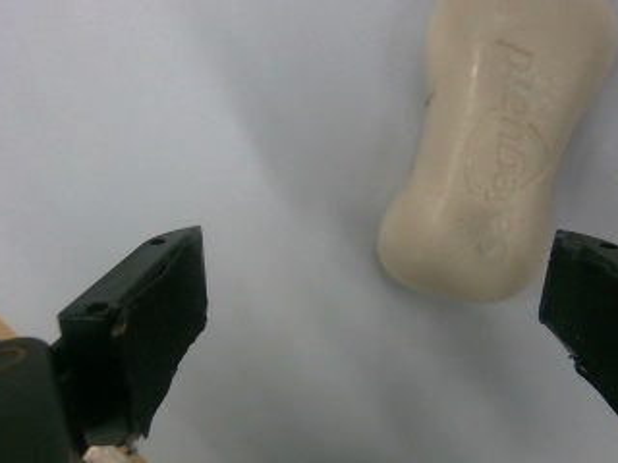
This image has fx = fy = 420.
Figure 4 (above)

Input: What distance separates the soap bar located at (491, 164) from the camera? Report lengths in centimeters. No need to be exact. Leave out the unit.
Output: 11
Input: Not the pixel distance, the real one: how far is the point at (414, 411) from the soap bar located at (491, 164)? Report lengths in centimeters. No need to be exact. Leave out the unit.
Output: 11
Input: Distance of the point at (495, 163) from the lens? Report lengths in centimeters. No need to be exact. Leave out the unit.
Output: 11
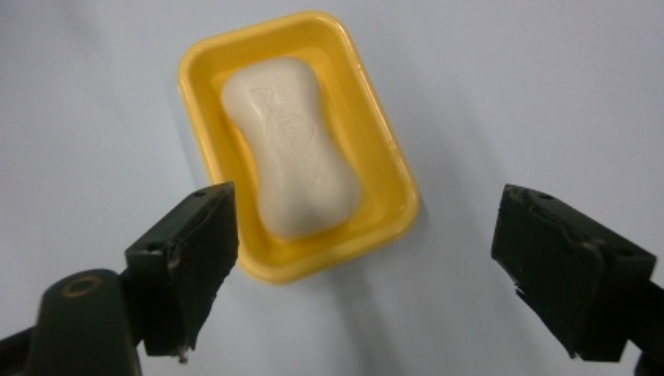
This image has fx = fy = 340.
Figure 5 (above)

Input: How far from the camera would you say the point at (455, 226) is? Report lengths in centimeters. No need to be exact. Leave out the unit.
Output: 20
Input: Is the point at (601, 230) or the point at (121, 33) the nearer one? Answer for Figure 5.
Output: point at (601, 230)
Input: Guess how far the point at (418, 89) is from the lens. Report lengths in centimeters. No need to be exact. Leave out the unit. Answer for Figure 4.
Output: 14
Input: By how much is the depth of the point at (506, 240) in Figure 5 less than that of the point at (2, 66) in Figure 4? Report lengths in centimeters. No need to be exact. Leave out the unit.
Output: 6
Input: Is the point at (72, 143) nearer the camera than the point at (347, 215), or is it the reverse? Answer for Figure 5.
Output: point at (347, 215)
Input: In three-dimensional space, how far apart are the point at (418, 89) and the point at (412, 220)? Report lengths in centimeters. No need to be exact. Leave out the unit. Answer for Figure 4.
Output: 5
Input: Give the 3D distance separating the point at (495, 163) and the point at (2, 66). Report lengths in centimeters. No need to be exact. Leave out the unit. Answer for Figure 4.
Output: 16
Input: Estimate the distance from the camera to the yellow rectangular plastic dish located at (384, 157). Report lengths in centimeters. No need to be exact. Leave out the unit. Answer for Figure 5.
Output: 18
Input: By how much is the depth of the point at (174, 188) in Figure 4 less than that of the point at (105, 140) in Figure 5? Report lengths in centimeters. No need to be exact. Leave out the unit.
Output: 4
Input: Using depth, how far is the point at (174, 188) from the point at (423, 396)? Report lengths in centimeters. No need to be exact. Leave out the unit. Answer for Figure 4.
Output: 13
